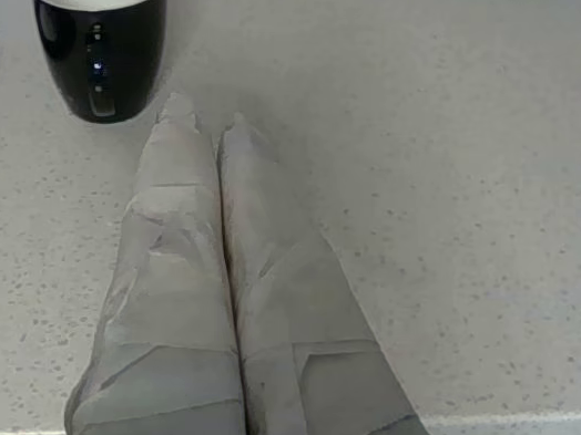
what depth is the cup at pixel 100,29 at around 41.8cm
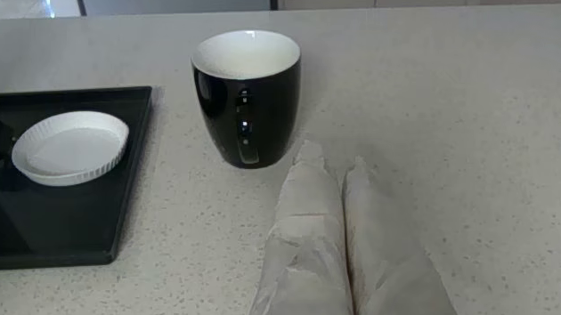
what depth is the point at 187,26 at around 76.2cm
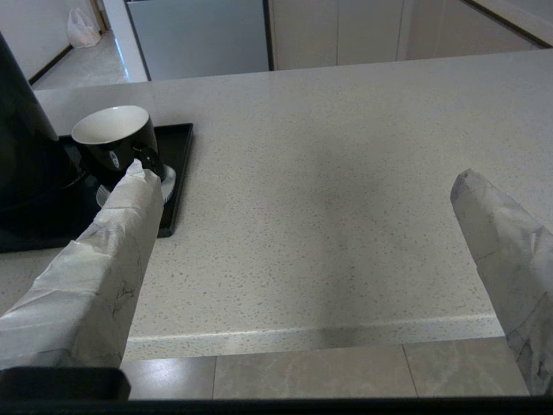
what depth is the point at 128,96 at around 72.6cm
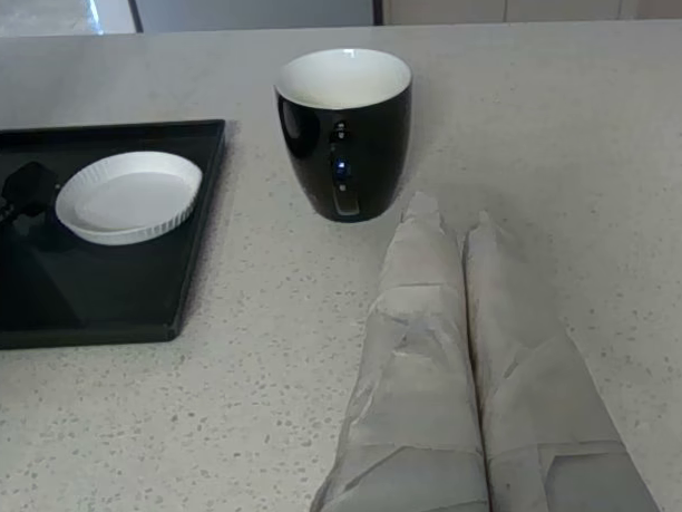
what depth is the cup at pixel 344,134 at around 44.3cm
